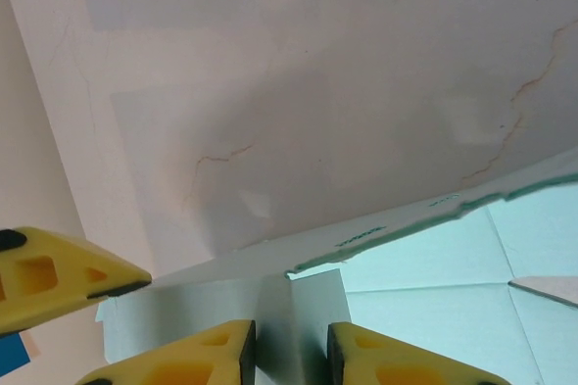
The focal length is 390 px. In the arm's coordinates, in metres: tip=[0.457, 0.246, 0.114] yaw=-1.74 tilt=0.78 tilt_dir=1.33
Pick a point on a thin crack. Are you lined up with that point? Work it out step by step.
Thin crack: at (558, 33)
Where the gripper would land, going straight down: (293, 338)
Gap right in the picture ≈ 0.019 m
Gap up in the picture ≈ 0.068 m
Picture right, in the arm's axes = (cos(yaw), sin(yaw)) = (cos(-1.74), sin(-1.74)) = (-0.168, -0.986)
Picture up, in the arm's axes = (-sin(yaw), cos(yaw)) = (0.986, -0.168)
Move = gap right × picture right + gap up × picture up = 0.019 × (-0.168, -0.986) + 0.068 × (0.986, -0.168) = (0.064, -0.030) m
New position = tip + move = (0.457, 0.246) + (0.064, -0.030) = (0.521, 0.216) m
Distance to move = √(0.064² + (-0.030)²) = 0.071 m
Lined up (within 0.02 m)? 0.071 ≥ 0.02, so no
